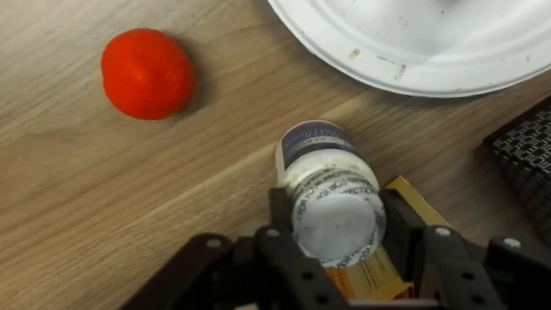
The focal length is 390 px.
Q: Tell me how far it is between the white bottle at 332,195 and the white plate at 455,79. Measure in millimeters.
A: Approximately 104 mm.
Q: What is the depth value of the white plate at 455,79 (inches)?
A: Approximately 8.1 in.
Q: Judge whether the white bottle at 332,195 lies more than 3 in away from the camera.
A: Yes.
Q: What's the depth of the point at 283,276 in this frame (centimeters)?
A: Approximately 9.5 cm.
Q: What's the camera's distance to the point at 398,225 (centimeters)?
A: Approximately 14.4 cm.
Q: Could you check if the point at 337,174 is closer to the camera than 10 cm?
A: No.
